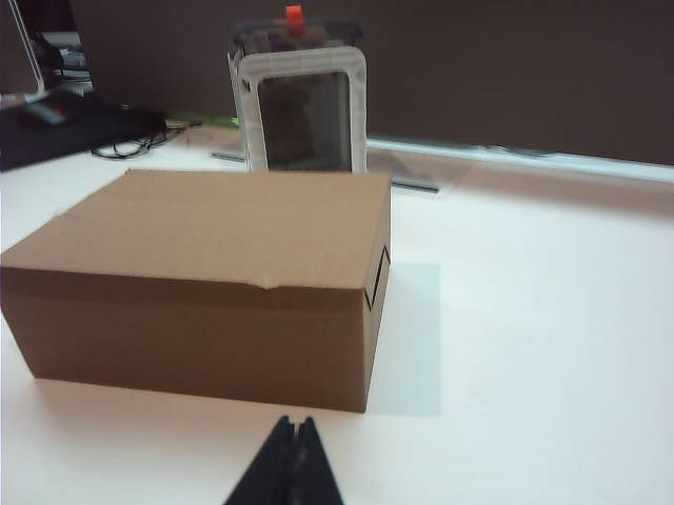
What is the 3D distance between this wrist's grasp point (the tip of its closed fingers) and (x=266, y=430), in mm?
205

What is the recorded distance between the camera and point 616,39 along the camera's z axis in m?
0.536

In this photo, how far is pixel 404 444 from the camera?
27.3 cm

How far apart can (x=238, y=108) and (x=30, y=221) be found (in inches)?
11.12

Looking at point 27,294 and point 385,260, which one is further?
point 385,260

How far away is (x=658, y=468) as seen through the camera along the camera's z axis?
25.2 centimetres

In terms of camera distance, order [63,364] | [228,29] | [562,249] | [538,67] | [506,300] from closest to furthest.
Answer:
1. [63,364]
2. [506,300]
3. [562,249]
4. [538,67]
5. [228,29]

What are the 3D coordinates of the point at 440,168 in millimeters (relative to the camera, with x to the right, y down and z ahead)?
(135, -114, 663)

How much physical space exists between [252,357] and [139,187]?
0.186 metres

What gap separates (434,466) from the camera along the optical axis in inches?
10.20

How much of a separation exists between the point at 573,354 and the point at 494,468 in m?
0.120

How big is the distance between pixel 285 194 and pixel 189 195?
7.5cm

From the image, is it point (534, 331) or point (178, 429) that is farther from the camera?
point (534, 331)

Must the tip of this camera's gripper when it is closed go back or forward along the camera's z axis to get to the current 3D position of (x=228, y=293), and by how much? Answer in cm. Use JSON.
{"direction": "forward", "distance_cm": 16.9}

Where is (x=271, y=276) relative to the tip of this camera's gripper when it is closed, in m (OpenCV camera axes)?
(-0.031, -0.023, 0.172)

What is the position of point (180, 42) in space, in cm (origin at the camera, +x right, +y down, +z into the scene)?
(-28.3, -36.4, 84.0)

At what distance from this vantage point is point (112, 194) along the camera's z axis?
0.377 metres

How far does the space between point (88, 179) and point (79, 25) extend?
0.464m

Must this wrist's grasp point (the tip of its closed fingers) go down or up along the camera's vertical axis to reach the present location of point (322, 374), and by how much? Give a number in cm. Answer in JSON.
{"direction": "down", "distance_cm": 3.7}

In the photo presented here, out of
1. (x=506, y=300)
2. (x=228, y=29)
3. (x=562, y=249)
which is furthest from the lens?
(x=228, y=29)

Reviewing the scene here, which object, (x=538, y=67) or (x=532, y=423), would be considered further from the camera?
(x=538, y=67)

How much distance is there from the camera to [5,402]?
31.2 cm

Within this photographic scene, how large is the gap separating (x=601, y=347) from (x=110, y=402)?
1.099 feet

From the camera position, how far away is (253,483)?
79 millimetres

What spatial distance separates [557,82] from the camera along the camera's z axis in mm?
588

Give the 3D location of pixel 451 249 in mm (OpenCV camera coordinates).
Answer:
(106, -1, 469)

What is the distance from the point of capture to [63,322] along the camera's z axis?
0.965ft
